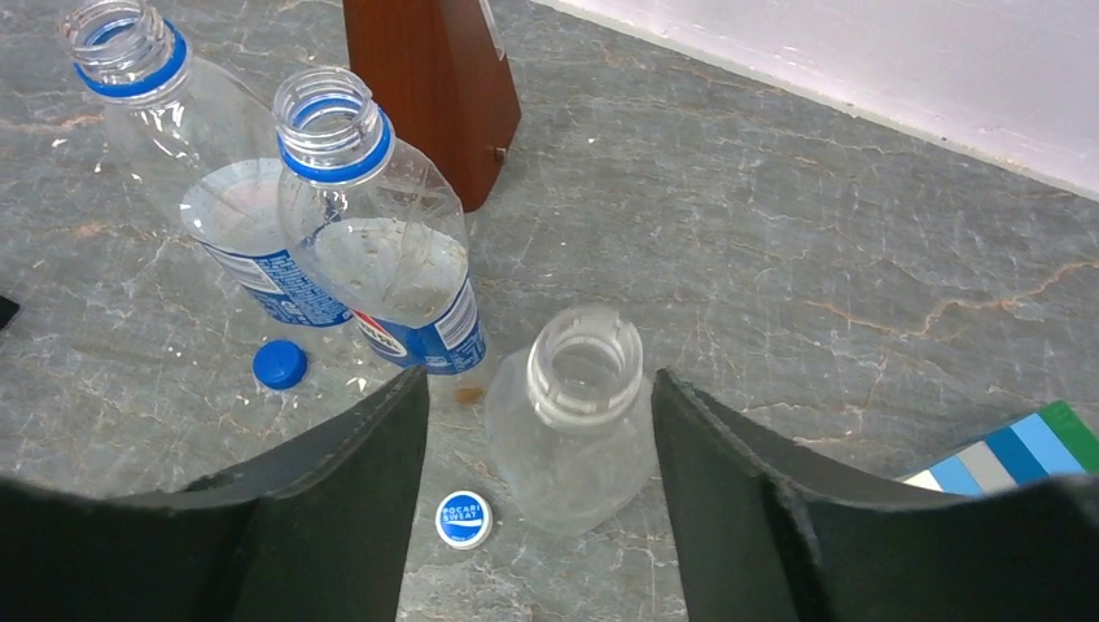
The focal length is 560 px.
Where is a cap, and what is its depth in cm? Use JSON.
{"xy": [463, 515], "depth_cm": 30.6}
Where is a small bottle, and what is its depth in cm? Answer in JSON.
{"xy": [192, 143], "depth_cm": 18.6}
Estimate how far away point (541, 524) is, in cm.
31.7
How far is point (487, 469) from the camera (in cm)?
33.1
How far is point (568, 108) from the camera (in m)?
0.45
